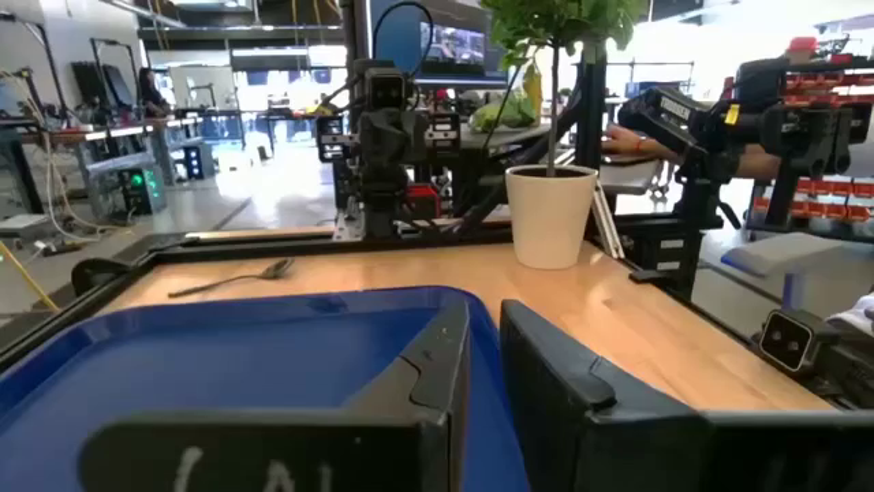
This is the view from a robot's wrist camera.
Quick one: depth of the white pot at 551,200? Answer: 60.3 cm
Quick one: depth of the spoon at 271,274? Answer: 64.3 cm
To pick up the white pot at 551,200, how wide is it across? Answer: 10.6 cm
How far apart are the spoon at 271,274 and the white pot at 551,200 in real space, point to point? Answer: 41.3 cm
